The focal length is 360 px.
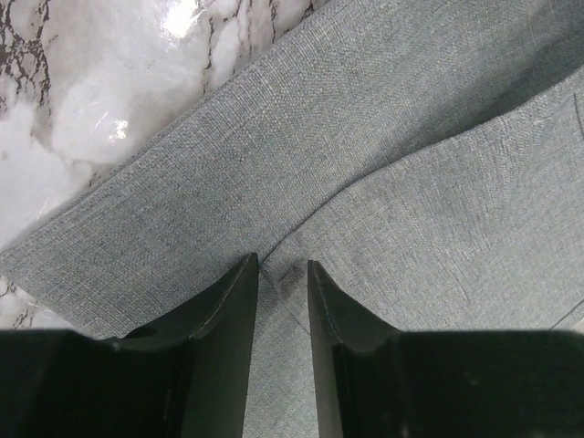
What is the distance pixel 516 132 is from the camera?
0.163 m

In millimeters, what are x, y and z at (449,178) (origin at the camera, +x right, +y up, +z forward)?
(72, 21, 164)

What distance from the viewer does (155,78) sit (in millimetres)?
123

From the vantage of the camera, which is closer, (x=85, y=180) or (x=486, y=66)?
(x=85, y=180)

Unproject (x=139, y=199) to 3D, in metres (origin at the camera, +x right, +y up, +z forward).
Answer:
(-0.056, 0.009, 0.128)

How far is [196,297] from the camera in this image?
0.098 metres

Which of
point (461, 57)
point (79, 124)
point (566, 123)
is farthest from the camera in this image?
point (566, 123)

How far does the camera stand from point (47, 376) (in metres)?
0.031

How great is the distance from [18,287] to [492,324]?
244 millimetres

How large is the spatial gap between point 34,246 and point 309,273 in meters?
0.095

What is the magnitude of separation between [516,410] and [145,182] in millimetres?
124

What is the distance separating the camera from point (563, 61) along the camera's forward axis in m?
0.163

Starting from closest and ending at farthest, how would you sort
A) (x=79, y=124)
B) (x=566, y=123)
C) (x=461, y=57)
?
1. (x=79, y=124)
2. (x=461, y=57)
3. (x=566, y=123)

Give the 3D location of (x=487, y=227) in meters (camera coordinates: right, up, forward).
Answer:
(0.102, -0.002, 0.187)

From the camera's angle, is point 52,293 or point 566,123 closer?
point 52,293

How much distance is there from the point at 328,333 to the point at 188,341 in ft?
0.093

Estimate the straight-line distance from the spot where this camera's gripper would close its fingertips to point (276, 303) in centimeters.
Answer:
2.3

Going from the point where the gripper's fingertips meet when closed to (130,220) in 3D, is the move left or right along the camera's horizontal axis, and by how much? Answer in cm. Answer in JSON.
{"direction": "left", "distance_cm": 5.3}

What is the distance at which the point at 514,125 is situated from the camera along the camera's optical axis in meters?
0.161

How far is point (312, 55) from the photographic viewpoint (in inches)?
5.07

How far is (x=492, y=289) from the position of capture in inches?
8.23

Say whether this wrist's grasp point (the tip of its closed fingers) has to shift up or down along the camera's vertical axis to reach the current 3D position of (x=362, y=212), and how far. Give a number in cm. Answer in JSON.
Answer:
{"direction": "up", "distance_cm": 2.4}

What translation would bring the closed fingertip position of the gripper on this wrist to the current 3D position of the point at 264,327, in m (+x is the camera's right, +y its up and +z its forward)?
(-0.008, -0.029, 0.016)

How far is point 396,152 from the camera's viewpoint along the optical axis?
0.160 meters

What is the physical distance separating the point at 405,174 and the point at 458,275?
2.79 inches

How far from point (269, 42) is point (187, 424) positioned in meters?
0.124
